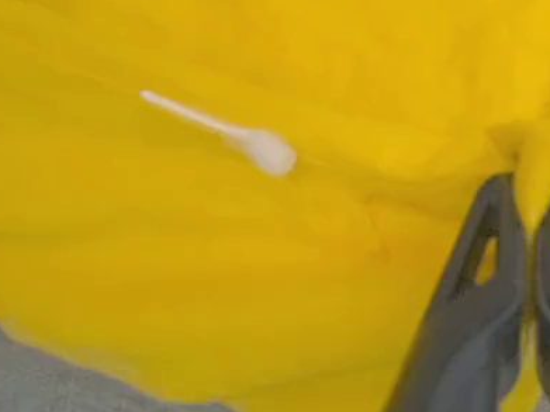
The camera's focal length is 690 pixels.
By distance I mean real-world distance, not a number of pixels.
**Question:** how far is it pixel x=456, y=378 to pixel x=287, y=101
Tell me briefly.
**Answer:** That's roughly 0.104 m.

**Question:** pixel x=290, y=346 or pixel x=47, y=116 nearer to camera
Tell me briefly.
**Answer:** That's pixel x=290, y=346.

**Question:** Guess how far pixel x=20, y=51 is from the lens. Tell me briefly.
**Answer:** 0.184 m, roughly.

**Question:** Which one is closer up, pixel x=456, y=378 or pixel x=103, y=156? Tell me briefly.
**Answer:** Pixel x=456, y=378 is nearer the lens.

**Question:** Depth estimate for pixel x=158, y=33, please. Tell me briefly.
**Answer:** Around 0.177 m.

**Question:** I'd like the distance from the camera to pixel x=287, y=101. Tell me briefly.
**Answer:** About 0.163 m from the camera.

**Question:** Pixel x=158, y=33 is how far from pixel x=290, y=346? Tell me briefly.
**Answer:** Estimated: 0.080 m.

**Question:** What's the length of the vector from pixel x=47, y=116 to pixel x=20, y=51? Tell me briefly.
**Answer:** Approximately 0.017 m.

